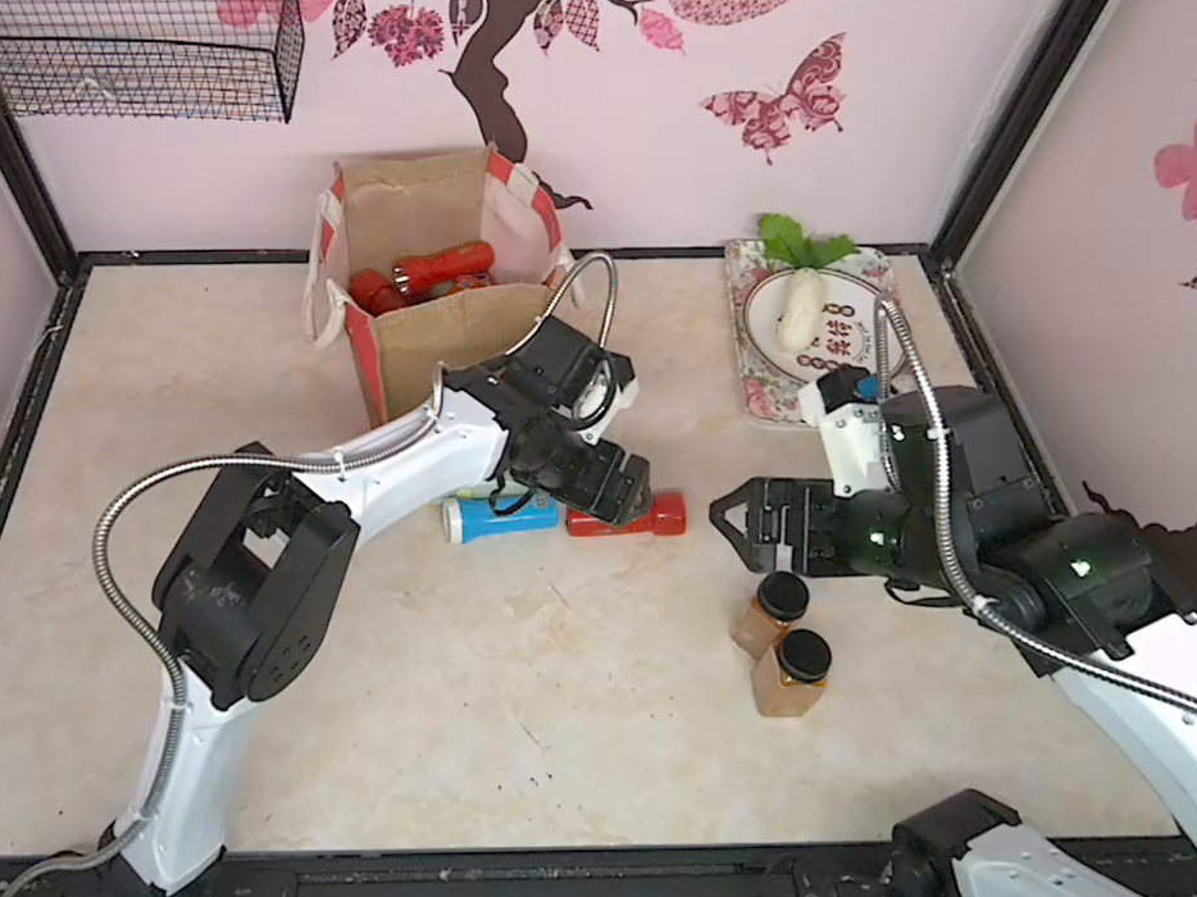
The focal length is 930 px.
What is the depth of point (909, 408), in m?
0.57
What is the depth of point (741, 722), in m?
0.86
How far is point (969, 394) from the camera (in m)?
0.56
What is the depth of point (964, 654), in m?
0.90
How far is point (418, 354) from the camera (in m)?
0.88
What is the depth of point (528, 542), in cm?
96.9
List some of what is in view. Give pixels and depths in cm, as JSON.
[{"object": "white radish toy green leaves", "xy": [808, 258], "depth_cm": 119.1}]
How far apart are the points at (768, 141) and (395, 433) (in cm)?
77.3
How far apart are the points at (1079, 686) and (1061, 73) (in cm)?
81.3
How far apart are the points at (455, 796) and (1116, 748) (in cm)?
60.3
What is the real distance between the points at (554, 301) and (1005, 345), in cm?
73.9
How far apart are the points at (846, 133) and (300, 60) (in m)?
0.68
